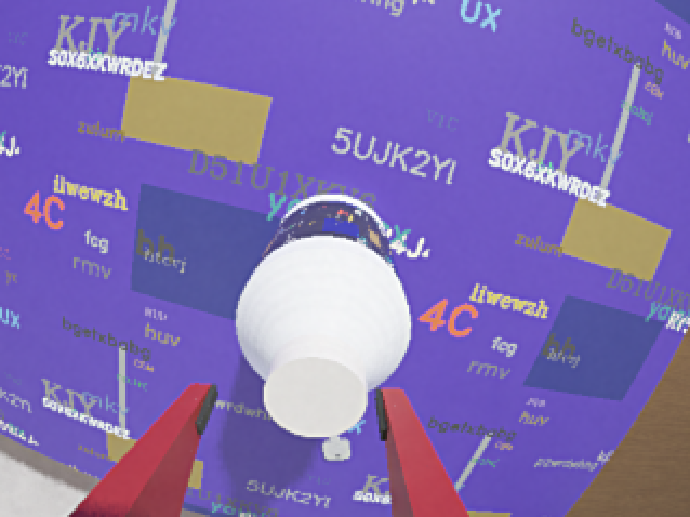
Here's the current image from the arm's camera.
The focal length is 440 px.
### Next, the distance between the key located at x=336, y=448 and the bottle located at x=323, y=314. I need it in cm. Format: JSON
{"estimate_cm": 20.0}

### The key located at x=336, y=448 is how far from the camera, in cm? Format: JSON
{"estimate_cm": 29.7}

### Can you tell how far the bottle located at x=323, y=314 is from the camera, in cm? Format: JSON
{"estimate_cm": 13.6}

